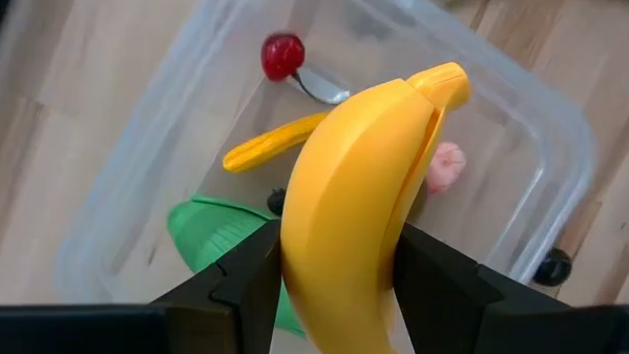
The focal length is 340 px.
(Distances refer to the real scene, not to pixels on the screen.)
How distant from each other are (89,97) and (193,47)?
0.198 ft

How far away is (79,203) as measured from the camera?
0.182 m

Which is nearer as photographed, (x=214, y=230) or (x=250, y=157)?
(x=214, y=230)

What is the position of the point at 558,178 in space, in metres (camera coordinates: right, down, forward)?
(0.159, 0.001, 0.222)

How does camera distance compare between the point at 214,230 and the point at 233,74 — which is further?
the point at 233,74

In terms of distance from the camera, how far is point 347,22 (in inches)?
7.54

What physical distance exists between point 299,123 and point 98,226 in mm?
125

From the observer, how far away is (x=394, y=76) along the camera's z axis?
19.8cm

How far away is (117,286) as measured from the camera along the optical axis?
189 millimetres

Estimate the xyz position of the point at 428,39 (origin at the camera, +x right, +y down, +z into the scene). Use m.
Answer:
(0.067, -0.080, 0.199)

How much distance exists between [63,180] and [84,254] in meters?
0.042

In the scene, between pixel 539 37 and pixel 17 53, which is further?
pixel 539 37

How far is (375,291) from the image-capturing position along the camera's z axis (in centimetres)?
8.8

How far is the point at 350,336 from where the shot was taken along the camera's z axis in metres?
0.093

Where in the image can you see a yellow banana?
[351, 196]

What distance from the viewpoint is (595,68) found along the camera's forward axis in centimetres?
21.7

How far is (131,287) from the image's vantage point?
191mm

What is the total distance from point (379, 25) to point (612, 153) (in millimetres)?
178

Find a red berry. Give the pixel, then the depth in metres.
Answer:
[282, 56], 0.168 metres

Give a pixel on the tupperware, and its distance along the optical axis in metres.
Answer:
(540, 144), 0.217 metres
